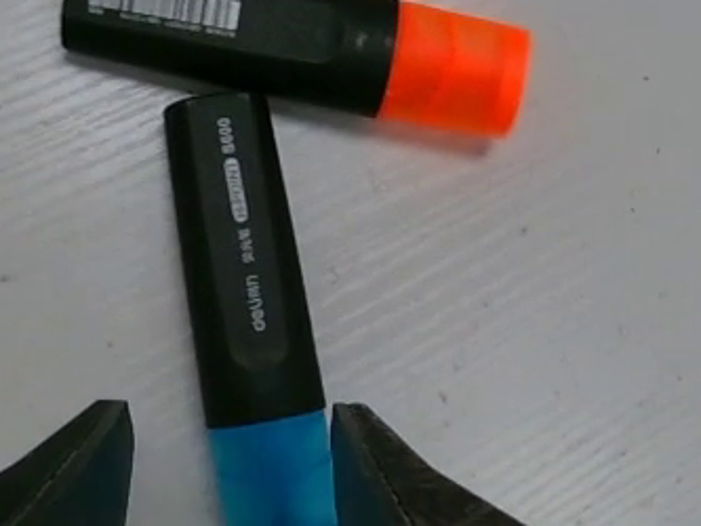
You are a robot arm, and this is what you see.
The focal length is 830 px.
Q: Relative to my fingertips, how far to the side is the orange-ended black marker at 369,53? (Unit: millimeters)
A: 30 millimeters right.
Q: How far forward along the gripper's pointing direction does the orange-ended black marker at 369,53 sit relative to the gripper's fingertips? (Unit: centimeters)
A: 7.9 centimeters.
